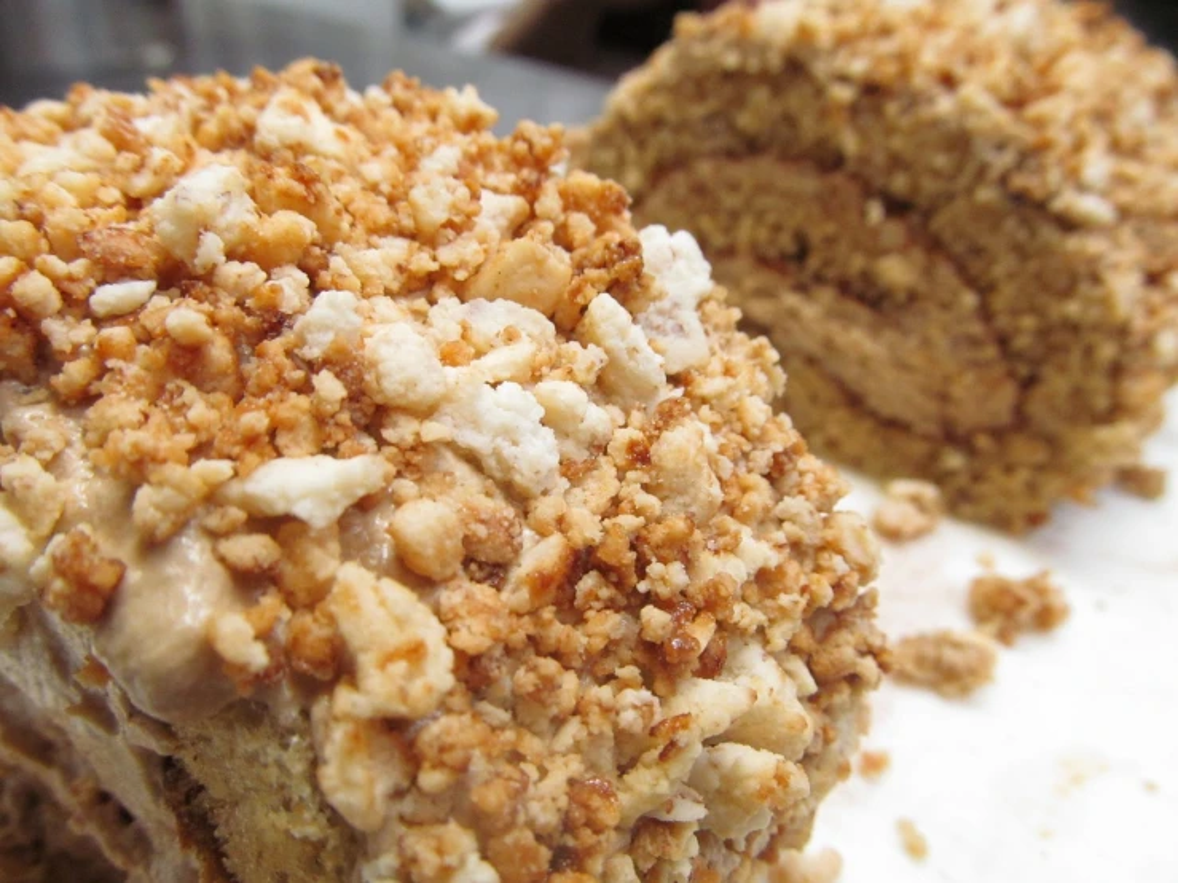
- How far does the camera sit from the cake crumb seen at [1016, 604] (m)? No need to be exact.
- 0.19 m or so.
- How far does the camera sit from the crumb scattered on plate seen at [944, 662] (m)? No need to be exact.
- 0.18 m or so.
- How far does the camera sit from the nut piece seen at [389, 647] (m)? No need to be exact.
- 0.12 m or so.
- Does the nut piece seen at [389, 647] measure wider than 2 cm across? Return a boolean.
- False
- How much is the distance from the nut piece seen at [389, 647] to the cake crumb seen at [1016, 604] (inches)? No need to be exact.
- approx 4 in
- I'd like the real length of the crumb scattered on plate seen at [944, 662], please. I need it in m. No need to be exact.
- I'd guess 0.01 m.
